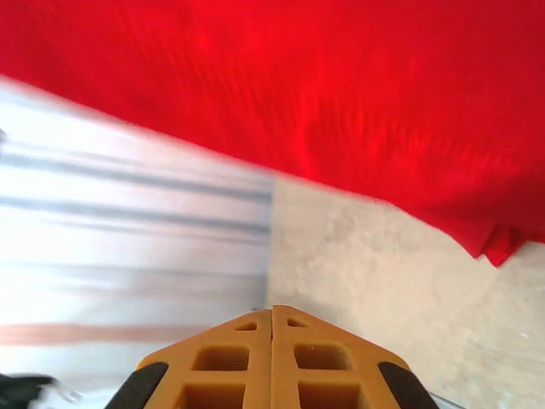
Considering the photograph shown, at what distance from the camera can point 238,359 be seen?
73 millimetres

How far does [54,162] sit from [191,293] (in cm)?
36.0

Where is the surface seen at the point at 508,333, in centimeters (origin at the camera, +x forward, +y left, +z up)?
(24.0, -16.8, -9.2)

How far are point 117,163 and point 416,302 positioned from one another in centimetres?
59.1

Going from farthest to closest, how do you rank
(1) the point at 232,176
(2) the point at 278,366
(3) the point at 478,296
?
(1) the point at 232,176 → (3) the point at 478,296 → (2) the point at 278,366

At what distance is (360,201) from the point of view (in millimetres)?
422

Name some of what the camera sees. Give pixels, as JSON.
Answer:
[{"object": "shirt", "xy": [342, 84]}]

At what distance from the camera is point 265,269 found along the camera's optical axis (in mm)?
751

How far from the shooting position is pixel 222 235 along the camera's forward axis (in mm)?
727

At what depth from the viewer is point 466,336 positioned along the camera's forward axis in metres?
0.270

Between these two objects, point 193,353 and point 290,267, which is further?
point 290,267

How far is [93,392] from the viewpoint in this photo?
0.567 m

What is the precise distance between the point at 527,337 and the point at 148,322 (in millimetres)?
607

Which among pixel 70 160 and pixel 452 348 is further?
pixel 70 160

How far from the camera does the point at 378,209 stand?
0.389 meters

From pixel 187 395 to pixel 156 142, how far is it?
0.700 m

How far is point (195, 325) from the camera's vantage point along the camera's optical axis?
684 millimetres

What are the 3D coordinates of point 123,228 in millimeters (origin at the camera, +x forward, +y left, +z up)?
(657, 291, -48)
